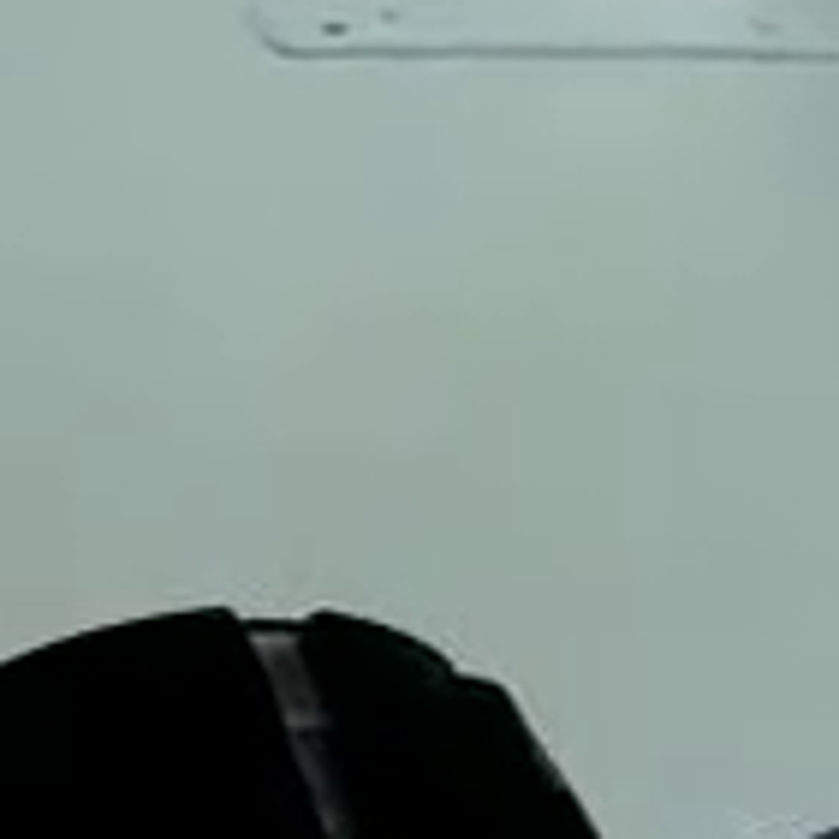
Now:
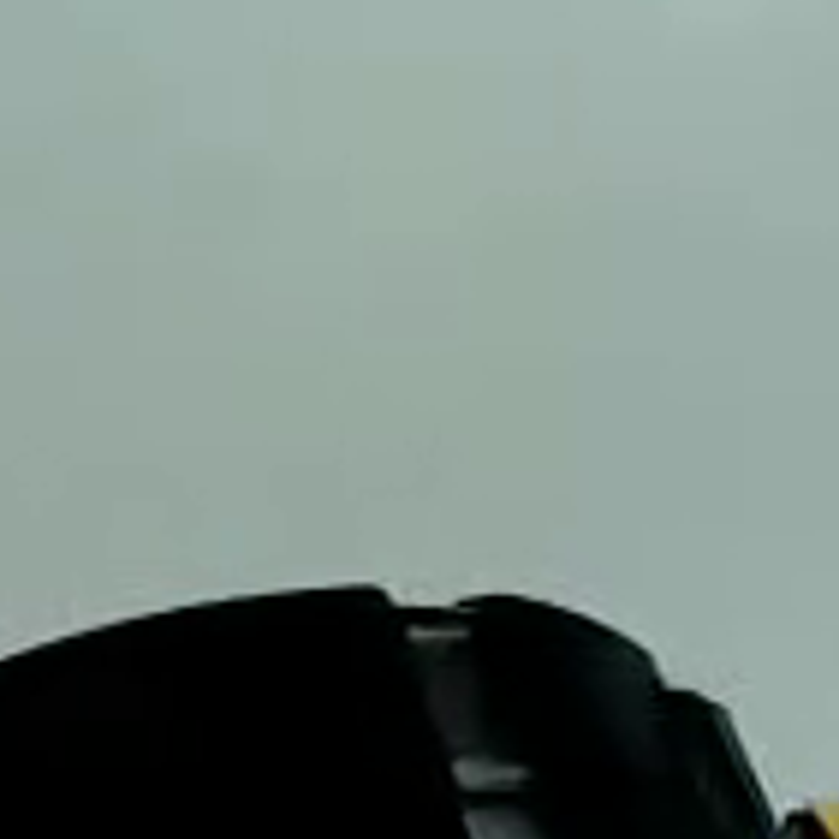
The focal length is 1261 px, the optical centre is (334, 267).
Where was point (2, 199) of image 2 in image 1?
out of view
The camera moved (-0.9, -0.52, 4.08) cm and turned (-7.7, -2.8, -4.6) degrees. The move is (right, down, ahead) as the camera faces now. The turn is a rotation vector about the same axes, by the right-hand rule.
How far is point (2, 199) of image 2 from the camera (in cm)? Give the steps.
Same point in image 1: out of view, so can't triangulate
Depth ≈ 26.3 cm
